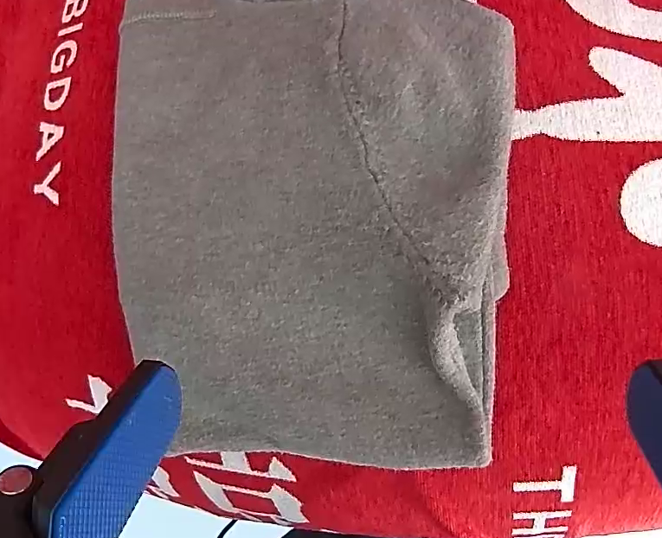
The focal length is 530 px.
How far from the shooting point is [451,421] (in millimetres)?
264

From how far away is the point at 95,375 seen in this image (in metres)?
0.377

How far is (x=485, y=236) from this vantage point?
24.8cm

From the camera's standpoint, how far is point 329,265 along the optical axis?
26.9 cm

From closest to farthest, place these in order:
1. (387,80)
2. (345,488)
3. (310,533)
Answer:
(387,80), (345,488), (310,533)

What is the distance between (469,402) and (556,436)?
0.075 meters

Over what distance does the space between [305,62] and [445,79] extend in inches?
3.09

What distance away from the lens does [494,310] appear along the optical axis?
0.265 metres

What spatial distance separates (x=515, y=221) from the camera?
286 millimetres

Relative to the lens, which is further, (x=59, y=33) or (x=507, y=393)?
(x=59, y=33)

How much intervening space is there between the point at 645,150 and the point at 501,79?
10.1 cm

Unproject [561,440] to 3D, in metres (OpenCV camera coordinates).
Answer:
(0.134, 0.106, 0.287)

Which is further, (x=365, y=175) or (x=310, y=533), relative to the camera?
(x=310, y=533)

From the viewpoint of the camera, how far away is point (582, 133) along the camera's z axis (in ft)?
0.904

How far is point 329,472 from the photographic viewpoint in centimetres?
33.7

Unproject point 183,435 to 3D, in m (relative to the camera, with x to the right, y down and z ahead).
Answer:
(-0.091, 0.102, 0.308)

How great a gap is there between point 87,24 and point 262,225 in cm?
28.1

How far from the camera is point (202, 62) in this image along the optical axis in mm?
303

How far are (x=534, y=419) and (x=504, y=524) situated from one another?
90 mm

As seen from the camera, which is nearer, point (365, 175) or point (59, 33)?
point (365, 175)

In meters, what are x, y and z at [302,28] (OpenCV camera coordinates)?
(-0.019, -0.138, 0.285)

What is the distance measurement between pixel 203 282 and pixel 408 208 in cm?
11.6

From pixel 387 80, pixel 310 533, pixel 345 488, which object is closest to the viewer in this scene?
pixel 387 80
